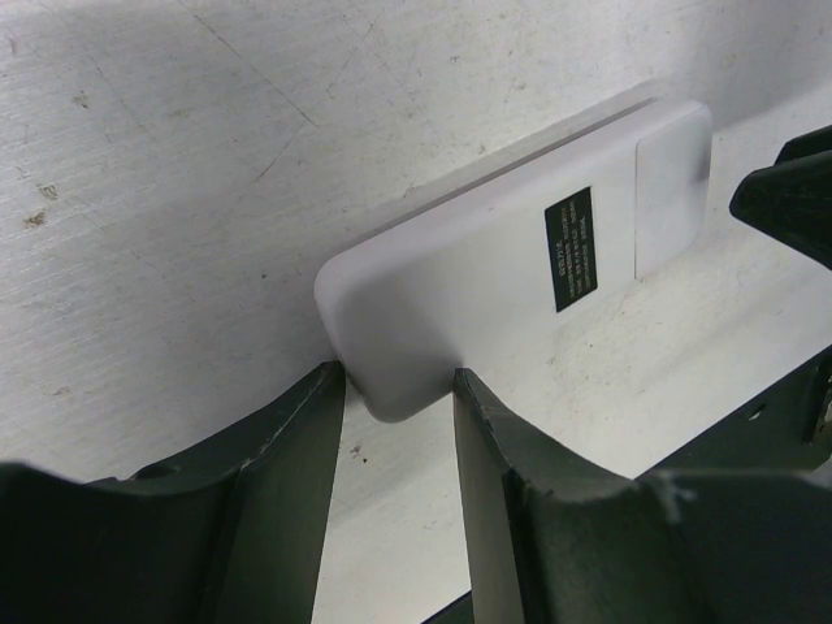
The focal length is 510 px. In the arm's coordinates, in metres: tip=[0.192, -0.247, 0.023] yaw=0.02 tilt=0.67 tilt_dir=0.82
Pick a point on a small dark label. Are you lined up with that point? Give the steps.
Small dark label: at (570, 233)
Spot straight below the gripper: (396, 376)
Error right in the picture ≈ 0.052 m
Error up in the picture ≈ 0.038 m
Picture right, in the arm's axes = (cos(yaw), sin(yaw)) = (cos(0.02), sin(0.02)) = (1.000, 0.020)
Picture up, in the arm's axes = (-sin(yaw), cos(yaw)) = (-0.020, 1.000)
Move = error right * picture right + error up * picture up = 0.052 * (1.000, 0.020) + 0.038 * (-0.020, 1.000) = (0.051, 0.039) m
Goal = tip + move = (0.192, -0.247) + (0.051, 0.039) = (0.243, -0.208) m
Distance to move = sqrt(0.051^2 + 0.039^2) = 0.064 m
Lined up (within 0.02 m)? 0.064 >= 0.02, so no
